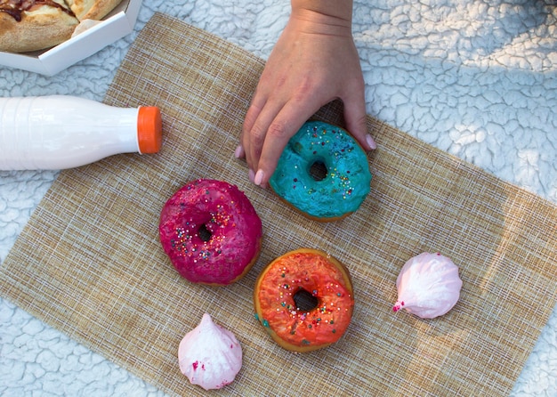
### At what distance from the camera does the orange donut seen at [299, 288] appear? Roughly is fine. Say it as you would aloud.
seventy-six centimetres

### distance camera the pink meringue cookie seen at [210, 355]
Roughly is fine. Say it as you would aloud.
seventy-five centimetres

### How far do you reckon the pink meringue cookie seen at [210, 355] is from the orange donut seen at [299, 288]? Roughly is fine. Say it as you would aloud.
nine centimetres

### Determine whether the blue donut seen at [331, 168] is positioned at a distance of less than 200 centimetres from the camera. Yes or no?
yes

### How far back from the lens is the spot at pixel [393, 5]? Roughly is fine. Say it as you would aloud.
eighty-one centimetres

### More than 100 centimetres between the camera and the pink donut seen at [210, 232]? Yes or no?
no

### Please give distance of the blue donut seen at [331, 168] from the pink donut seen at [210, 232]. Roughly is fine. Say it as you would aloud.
twelve centimetres

